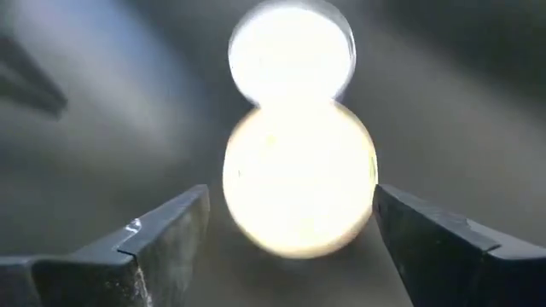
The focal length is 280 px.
the point at (97, 183) distance from viewpoint: 0.218m
farther object (the point at (232, 30) | the point at (544, 198)): the point at (232, 30)
the point at (81, 158) rearward offset from the point at (340, 290): 0.048m
